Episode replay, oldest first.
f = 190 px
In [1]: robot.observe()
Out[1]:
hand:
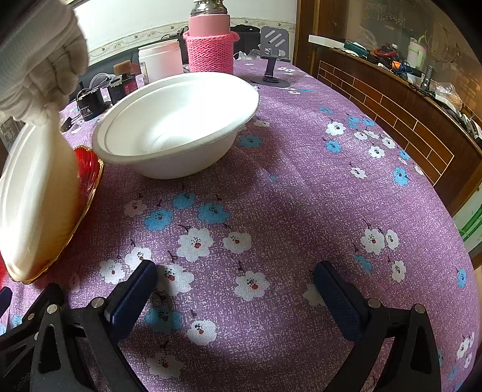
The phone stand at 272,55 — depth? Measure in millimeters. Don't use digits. two hundred ninety-two millimetres
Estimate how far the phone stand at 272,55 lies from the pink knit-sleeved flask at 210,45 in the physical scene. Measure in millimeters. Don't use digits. one hundred thirty-five millimetres
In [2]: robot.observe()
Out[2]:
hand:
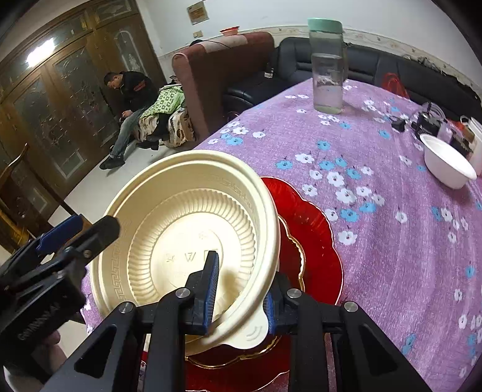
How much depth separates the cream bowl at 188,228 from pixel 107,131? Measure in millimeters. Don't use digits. two thousand sixty-six millimetres
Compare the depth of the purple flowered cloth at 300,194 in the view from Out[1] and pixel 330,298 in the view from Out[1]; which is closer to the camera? pixel 330,298 in the view from Out[1]
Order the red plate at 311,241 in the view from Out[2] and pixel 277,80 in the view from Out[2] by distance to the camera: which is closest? the red plate at 311,241 in the view from Out[2]
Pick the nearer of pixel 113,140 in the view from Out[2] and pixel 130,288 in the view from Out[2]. pixel 130,288 in the view from Out[2]
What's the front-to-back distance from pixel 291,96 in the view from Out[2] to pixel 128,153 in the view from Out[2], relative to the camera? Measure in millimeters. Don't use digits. one thousand six hundred eighty-two millimetres
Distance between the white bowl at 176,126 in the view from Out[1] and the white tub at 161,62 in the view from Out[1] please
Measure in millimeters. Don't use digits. one hundred ninety millimetres
